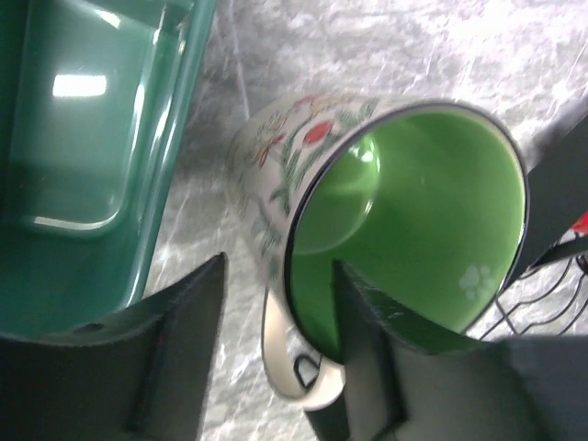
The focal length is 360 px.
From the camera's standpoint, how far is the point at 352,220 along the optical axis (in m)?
0.211

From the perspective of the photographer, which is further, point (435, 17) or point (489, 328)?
point (489, 328)

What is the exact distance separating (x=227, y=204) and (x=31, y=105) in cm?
10.2

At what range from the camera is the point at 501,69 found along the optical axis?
0.792ft

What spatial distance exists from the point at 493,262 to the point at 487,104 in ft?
0.495

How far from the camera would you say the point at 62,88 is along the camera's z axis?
0.161 m

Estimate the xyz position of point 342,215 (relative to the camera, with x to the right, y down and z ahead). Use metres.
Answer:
(0.029, -0.004, 0.210)

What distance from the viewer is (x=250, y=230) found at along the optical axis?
138mm

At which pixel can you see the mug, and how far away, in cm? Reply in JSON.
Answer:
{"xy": [414, 211], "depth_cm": 18.0}

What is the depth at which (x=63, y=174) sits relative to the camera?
17.2cm

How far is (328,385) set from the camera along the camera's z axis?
154 millimetres

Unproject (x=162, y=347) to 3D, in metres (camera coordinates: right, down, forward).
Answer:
(-0.028, 0.027, 0.077)

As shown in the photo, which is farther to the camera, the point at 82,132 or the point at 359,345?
the point at 82,132

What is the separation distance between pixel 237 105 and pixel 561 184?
0.683 ft

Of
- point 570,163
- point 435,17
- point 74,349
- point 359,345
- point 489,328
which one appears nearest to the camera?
point 74,349

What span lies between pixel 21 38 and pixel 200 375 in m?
0.153

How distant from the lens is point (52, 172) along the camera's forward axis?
0.170m

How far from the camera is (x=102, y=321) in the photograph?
83mm
